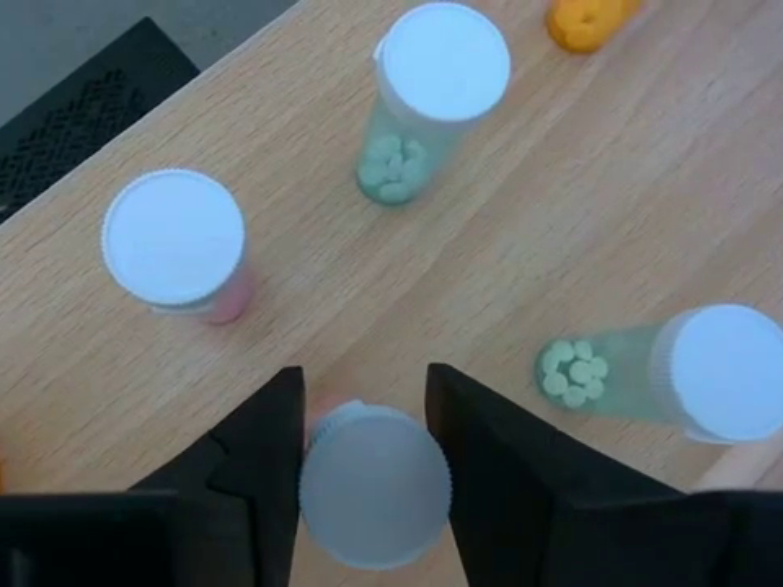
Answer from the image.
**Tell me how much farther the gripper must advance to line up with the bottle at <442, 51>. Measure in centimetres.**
Approximately 1.7cm.

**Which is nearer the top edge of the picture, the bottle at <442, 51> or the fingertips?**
The bottle at <442, 51> is closer to the top edge than the fingertips.

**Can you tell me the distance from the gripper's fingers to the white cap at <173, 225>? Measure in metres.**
Looks like 0.050m.

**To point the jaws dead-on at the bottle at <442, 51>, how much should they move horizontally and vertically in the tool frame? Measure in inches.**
It's 0.6in right and 2.6in up.

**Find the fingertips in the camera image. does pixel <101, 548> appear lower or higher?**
Pixel <101, 548> is lower in the camera image.

